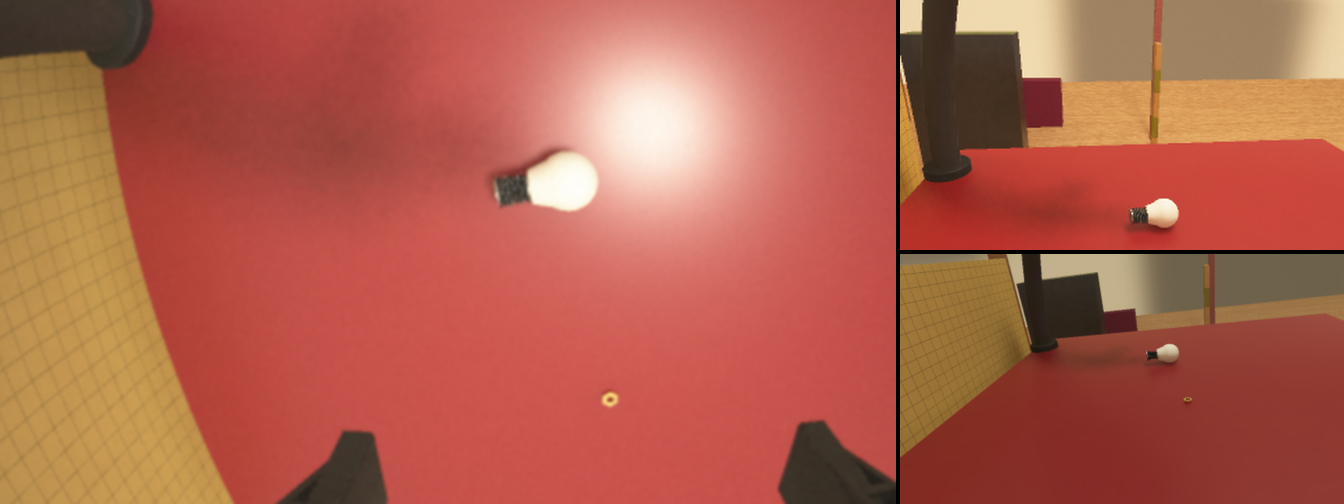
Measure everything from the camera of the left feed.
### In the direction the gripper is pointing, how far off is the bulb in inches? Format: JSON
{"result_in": 11.9}

